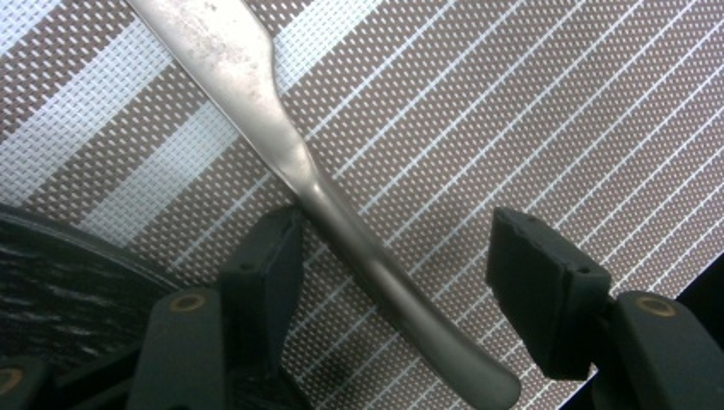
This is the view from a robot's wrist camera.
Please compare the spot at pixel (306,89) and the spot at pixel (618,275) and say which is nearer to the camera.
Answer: The spot at pixel (306,89)
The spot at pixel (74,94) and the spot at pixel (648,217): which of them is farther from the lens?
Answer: The spot at pixel (648,217)
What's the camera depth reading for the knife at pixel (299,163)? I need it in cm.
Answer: Around 9.6 centimetres
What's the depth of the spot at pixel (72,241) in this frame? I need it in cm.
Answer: Around 7.0 centimetres
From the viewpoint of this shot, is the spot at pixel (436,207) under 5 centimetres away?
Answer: No
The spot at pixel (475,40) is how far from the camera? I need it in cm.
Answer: Around 10.4 centimetres
